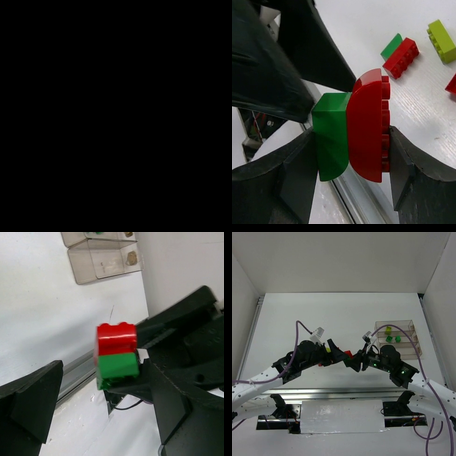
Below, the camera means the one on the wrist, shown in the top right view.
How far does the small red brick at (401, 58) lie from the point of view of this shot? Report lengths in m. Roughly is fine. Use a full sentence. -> Along the camera's viewing axis, the small red brick at (401, 58) is 0.35 m out.
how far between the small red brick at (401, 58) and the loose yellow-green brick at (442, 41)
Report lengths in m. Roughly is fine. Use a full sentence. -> The 3D distance between the small red brick at (401, 58) and the loose yellow-green brick at (442, 41) comes to 0.07 m.
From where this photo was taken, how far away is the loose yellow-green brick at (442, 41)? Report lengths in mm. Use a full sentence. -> Seen from the camera, the loose yellow-green brick at (442, 41) lies at a depth of 334 mm.
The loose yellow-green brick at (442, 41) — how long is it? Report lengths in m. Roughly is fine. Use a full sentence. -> Judging from the image, the loose yellow-green brick at (442, 41) is about 0.07 m long.
